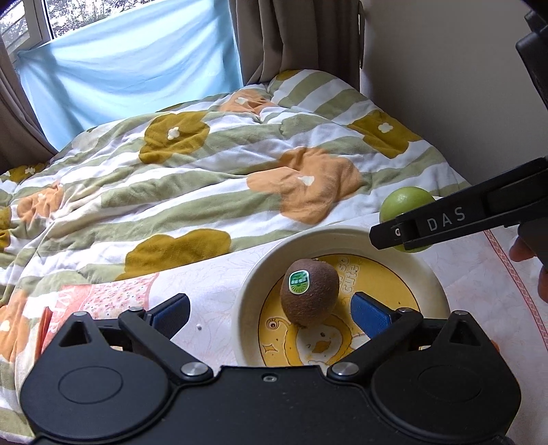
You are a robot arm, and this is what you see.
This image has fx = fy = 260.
> Tell me how far it is between the spot at (135, 212) and the spot at (336, 74). (in mm) Answer in a sentence.
I'd say 1145 millimetres.
> What is the distance between the camera and the spot at (336, 74) (mm)? Tell me briefly.
Depth: 1086 millimetres.
> Estimate how far from the lens the spot at (107, 107) is. (in mm) Answer in a sentence.
The depth is 1010 millimetres.
> camera to the spot at (135, 212) distance pls
(in mm) Tell me briefly.
Looks like 612 millimetres.
> What's the depth of the spot at (196, 90) in this frame (mm)? Answer in a sentence.
It's roughly 1127 millimetres from the lens.
> I want the one farther from the camera, the spot at (274, 191) or the spot at (373, 85). Answer in a sentence.
It's the spot at (373, 85).
> What distance is the spot at (328, 185) from the camera at (mm)? Tell me briefly.
Close to 583 millimetres.
> What's the spatial distance between the spot at (373, 85) and the spot at (107, 107) (mm)? Answer in a sentence.
The distance is about 1363 millimetres.
